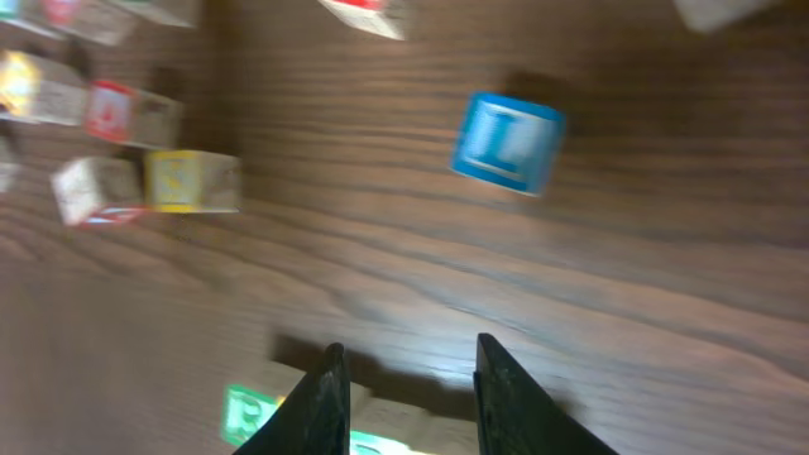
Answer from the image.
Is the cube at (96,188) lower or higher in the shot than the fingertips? Higher
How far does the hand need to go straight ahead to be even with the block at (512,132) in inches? Approx. 2.8 inches
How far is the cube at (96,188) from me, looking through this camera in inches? Approx. 8.6 inches
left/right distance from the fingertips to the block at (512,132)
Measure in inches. Right: 1.5 inches
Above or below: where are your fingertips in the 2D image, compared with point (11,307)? Below
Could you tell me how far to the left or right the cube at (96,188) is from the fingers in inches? Left: 6.5 inches
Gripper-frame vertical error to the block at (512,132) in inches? Up: 1.6 inches
